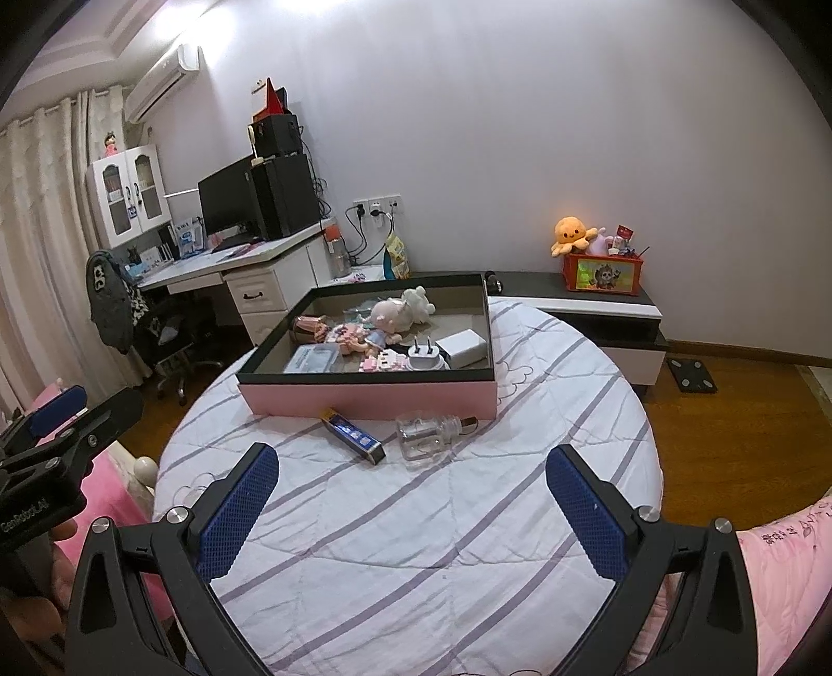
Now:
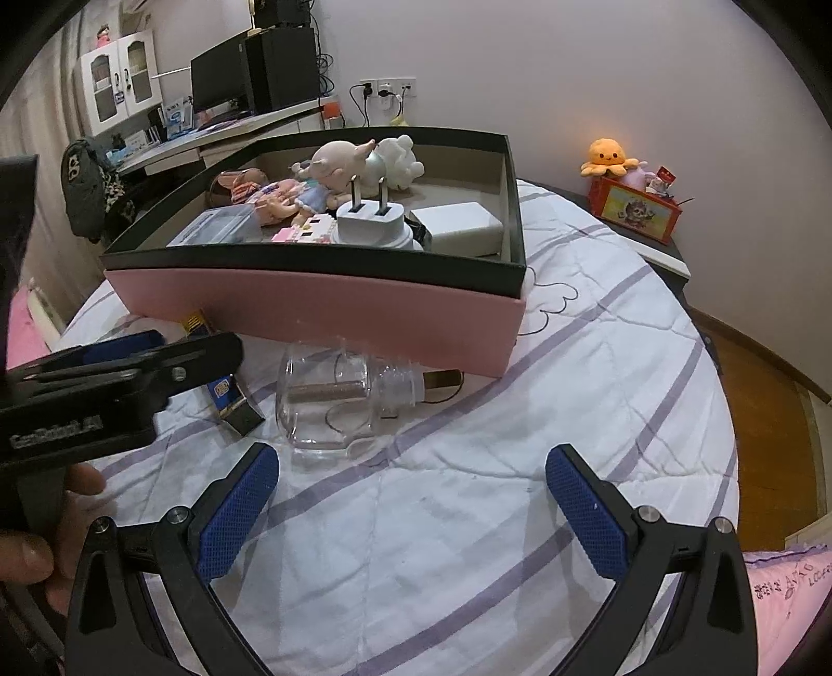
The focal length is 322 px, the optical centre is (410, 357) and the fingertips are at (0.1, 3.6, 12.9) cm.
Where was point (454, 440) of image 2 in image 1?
[479, 446]
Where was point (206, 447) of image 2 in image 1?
[355, 473]
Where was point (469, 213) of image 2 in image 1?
[467, 337]
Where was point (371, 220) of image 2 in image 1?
[426, 357]
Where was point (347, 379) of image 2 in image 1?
[427, 428]
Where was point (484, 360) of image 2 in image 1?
[486, 412]
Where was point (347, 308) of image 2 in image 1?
[420, 397]
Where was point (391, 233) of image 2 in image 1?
[435, 361]
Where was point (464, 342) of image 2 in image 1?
[475, 405]
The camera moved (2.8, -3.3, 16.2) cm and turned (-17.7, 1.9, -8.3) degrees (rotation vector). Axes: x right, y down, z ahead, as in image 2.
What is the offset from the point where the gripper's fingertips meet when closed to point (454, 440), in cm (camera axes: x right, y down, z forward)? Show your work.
Same point in image 1: (479, 446)
Lens distortion: too large to triangulate
Depth ≈ 12.3 cm
Right of the camera ≈ 1.8 cm
Down from the camera ≈ 3.3 cm
From the fingertips = (right, down, depth) − fingertips = (1.8, 3.3, 12.3) − (0.1, 3.6, 12.9) = (1.7, -0.3, -0.6) cm
Between the fingers? yes
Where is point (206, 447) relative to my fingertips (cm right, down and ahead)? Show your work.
Same point in image 1: (355, 473)
Lens distortion: too large to triangulate
Depth ≈ 12.0 cm
Right of the camera ≈ -9.2 cm
Down from the camera ≈ 4.1 cm
From the fingertips = (right, down, depth) − fingertips = (-9.2, 4.1, 12.0) − (0.1, 3.6, 12.9) = (-9.3, 0.5, -0.9) cm
Between the fingers? no
